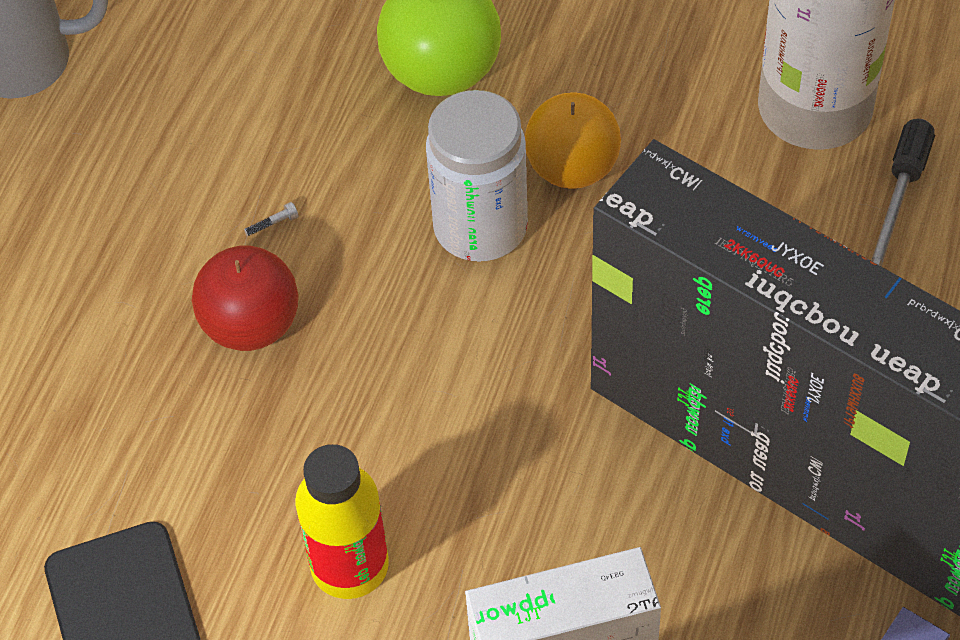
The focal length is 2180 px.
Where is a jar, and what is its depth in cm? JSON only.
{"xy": [477, 175], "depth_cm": 130.4}
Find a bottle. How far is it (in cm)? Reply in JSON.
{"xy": [341, 523], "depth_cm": 118.7}
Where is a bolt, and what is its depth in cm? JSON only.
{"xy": [274, 219], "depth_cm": 139.5}
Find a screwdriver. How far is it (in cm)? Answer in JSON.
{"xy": [906, 173], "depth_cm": 139.0}
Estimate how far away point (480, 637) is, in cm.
108.0
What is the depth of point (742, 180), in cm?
140.8
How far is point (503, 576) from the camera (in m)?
1.264
